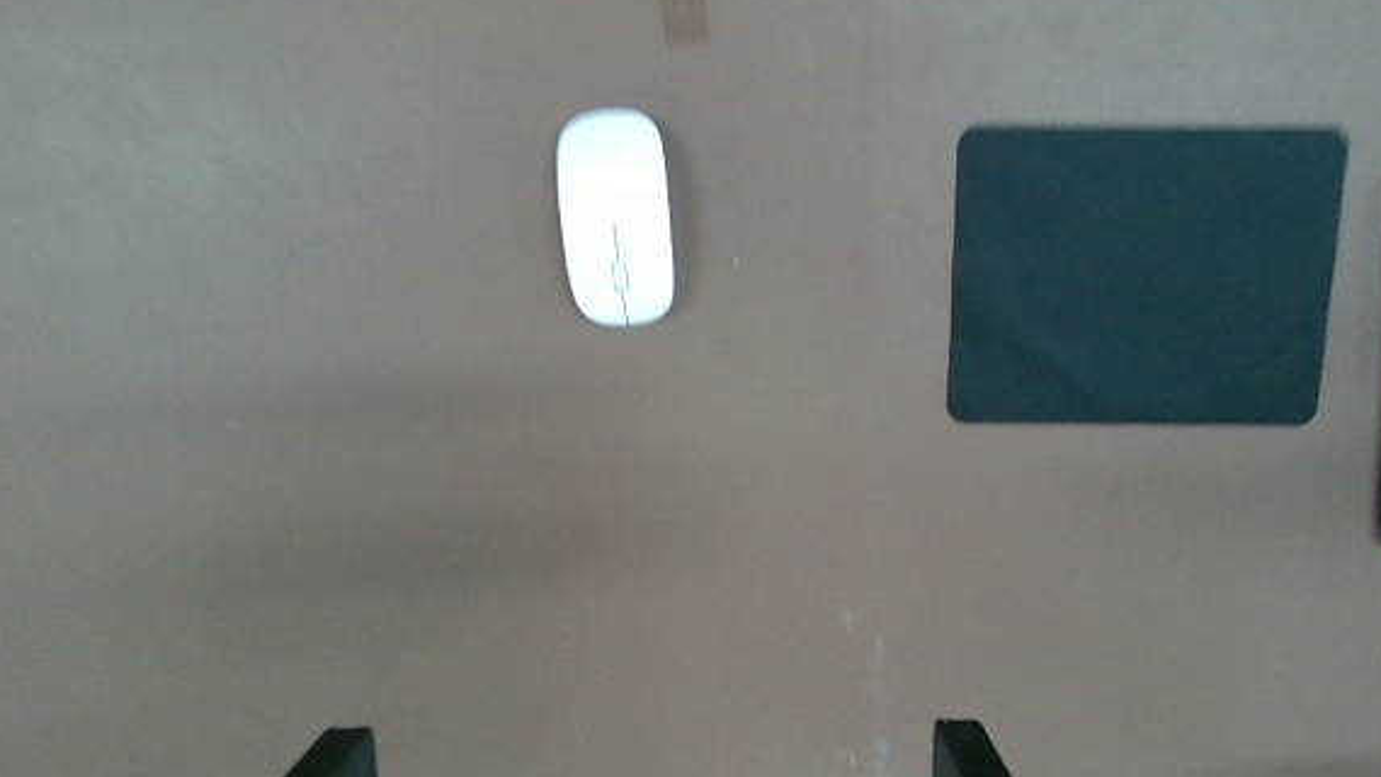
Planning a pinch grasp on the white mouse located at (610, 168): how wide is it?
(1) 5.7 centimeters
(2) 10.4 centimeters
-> (1) 5.7 centimeters
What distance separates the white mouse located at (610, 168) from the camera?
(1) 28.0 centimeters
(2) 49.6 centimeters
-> (2) 49.6 centimeters
